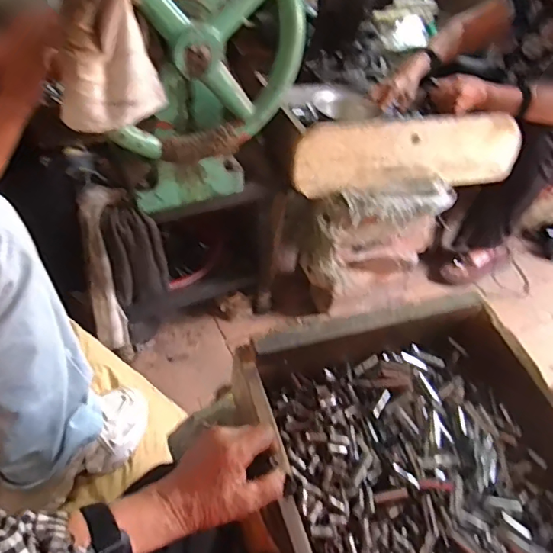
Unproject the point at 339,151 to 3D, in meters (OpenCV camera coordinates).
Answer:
(0.122, -0.243, 0.975)

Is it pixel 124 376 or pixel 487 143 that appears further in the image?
pixel 487 143

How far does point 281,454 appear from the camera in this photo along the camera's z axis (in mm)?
490

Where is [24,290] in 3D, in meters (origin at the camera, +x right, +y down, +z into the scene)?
(-0.256, 0.015, 0.501)

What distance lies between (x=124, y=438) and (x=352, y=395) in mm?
385

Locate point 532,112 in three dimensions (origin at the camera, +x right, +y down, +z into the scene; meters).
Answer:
(0.609, -0.392, 1.215)

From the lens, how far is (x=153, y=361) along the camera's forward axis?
1109mm

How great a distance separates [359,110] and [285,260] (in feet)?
1.657

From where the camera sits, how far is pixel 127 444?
30.95 inches

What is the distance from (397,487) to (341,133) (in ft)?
2.134

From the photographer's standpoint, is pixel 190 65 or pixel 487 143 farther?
pixel 487 143

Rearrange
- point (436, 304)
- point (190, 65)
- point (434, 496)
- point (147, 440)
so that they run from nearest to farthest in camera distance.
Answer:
point (434, 496) < point (436, 304) < point (190, 65) < point (147, 440)

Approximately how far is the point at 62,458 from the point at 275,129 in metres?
0.905

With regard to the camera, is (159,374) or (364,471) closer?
(364,471)

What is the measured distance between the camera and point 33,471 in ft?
2.112

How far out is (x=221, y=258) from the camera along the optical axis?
120.6 centimetres

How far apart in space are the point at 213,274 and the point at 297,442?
0.694 metres

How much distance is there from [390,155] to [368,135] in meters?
0.069

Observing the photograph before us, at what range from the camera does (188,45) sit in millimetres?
693

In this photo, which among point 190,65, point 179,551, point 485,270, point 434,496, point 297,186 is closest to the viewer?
point 179,551

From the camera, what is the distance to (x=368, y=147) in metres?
0.990

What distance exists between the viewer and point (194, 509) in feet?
1.456

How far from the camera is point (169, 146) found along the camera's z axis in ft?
2.586
